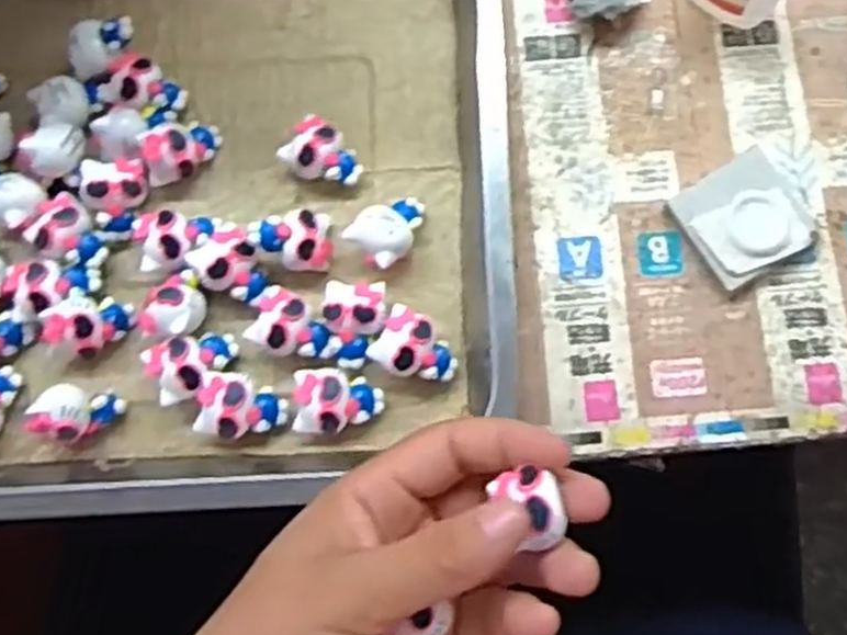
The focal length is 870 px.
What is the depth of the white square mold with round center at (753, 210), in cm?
38.5
